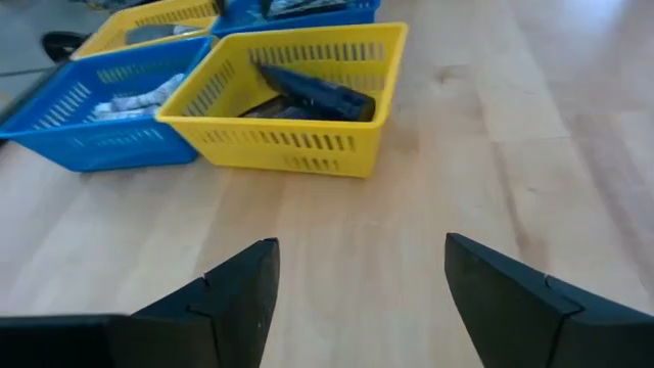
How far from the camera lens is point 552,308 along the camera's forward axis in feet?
0.202

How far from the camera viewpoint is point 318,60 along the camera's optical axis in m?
0.281

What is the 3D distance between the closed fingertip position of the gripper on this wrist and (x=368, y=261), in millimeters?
79

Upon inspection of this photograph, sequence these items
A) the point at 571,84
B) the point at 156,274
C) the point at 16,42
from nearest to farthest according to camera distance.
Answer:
1. the point at 156,274
2. the point at 571,84
3. the point at 16,42

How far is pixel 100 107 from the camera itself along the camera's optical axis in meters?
0.322

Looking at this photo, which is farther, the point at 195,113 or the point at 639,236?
the point at 195,113

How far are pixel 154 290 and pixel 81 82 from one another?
0.239 m

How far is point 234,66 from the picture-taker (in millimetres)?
290

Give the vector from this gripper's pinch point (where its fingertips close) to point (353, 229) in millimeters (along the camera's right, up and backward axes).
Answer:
(4, -6, -91)

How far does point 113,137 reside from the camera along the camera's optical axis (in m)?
0.246

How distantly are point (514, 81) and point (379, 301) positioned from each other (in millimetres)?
201

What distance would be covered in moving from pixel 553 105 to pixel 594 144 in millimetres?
41

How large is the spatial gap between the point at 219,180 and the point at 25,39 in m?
4.775

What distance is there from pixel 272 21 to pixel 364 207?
0.190m

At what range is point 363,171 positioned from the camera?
8.50 inches

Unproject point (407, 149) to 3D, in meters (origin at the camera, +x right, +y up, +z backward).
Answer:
(0.054, 0.027, -0.232)

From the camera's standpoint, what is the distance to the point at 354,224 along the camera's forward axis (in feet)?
0.663

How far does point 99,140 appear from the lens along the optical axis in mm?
249

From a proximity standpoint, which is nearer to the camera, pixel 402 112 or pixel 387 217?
pixel 387 217

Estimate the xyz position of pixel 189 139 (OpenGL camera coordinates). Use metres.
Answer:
(-0.098, 0.034, -0.232)

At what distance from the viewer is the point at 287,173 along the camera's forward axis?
24.2 cm

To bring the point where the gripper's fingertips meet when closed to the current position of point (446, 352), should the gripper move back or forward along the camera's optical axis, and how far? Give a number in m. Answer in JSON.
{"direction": "forward", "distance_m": 0.039}

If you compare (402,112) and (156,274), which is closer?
(156,274)

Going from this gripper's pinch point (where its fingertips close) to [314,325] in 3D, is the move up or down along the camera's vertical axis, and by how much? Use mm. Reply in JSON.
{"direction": "down", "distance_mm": 51}

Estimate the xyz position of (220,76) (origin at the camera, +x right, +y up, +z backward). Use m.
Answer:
(-0.090, 0.092, -0.271)

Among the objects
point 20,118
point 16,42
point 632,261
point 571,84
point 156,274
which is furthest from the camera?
point 16,42

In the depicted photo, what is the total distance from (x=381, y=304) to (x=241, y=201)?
0.121 m
